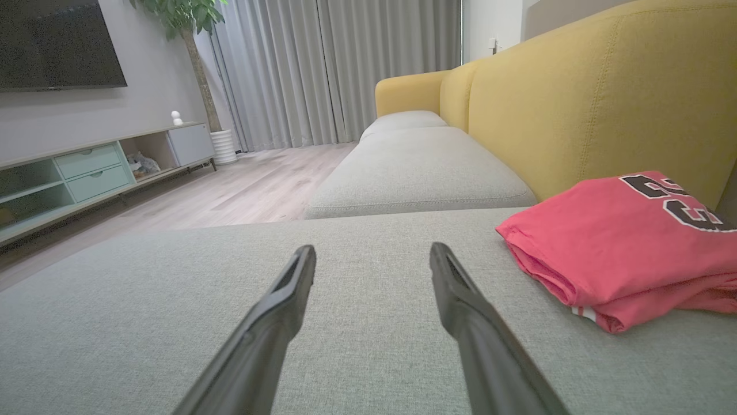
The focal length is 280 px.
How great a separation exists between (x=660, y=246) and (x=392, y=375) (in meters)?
0.246

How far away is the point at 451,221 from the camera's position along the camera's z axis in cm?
41.7

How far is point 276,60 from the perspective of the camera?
3333 millimetres

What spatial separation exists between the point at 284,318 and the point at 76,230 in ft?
8.185

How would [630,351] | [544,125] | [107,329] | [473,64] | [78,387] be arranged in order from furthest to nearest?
[473,64]
[544,125]
[107,329]
[78,387]
[630,351]

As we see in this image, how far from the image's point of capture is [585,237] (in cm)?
26.2

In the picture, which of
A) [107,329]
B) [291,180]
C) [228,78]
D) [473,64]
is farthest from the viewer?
[228,78]

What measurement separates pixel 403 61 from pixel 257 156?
202.9 cm

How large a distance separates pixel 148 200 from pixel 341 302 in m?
2.563

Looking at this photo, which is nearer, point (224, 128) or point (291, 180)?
point (291, 180)

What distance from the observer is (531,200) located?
61.3cm

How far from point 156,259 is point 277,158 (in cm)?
293.3

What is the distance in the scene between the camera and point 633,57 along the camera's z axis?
17.13 inches

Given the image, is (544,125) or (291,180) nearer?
(544,125)

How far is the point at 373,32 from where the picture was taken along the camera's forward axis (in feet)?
10.167

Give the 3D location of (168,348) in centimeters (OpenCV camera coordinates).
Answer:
(-17.8, 10.5, 24.7)

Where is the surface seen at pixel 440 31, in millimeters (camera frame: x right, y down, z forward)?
(773, -2143, 3023)

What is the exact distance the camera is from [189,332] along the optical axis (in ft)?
0.855

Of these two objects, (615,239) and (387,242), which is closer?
(615,239)

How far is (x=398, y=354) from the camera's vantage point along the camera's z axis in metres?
0.214

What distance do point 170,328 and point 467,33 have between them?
3.364 metres

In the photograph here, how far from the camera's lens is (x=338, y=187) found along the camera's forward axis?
0.718 meters

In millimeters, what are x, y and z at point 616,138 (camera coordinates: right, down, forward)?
(434, -161, 483)
